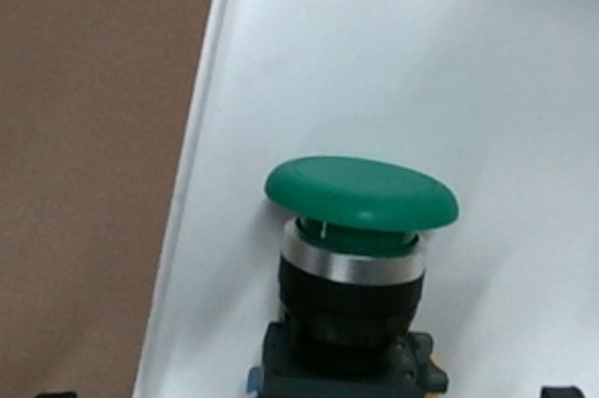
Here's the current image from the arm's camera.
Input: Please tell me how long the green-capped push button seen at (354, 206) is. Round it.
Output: Roughly 5 centimeters.
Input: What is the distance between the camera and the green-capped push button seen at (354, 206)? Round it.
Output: Approximately 19 centimeters.
